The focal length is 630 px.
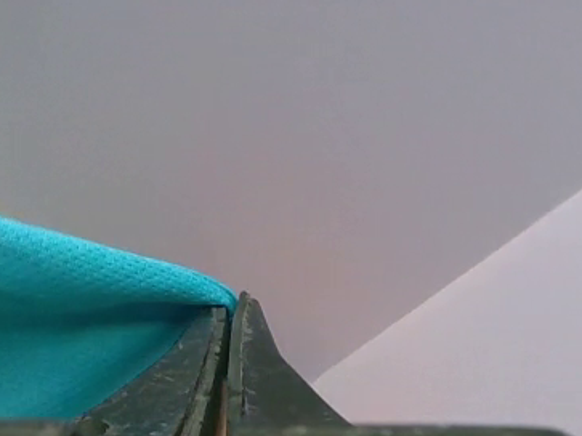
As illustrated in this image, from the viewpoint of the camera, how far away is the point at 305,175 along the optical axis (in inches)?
27.47

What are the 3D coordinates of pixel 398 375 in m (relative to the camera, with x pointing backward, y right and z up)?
(-0.719, 0.121, -0.179)

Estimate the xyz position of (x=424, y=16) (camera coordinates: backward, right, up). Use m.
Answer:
(-0.579, 0.119, 0.181)

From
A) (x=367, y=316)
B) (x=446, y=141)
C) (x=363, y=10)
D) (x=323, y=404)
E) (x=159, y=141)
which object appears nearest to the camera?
(x=323, y=404)

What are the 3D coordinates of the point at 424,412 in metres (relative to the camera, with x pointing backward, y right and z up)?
(-0.639, 0.134, -0.197)

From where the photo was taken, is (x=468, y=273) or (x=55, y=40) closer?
(x=55, y=40)

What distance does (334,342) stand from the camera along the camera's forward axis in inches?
33.07

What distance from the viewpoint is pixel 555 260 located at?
0.621m

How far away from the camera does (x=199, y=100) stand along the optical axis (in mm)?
666

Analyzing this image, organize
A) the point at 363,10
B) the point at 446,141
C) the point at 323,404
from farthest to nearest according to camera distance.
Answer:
the point at 446,141
the point at 363,10
the point at 323,404

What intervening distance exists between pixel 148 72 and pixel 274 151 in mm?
157

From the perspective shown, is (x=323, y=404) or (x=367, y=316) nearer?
(x=323, y=404)

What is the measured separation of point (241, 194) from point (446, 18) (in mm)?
291

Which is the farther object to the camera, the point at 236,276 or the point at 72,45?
the point at 236,276

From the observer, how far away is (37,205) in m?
0.793

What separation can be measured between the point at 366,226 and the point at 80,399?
0.588 meters

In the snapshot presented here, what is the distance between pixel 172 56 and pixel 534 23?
13.49 inches

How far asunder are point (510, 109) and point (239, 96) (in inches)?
10.48

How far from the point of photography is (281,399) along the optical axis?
8.5 centimetres

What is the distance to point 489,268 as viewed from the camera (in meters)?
0.702

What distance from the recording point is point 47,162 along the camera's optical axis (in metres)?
0.750

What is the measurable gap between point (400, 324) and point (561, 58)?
359 millimetres

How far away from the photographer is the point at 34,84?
0.689 m
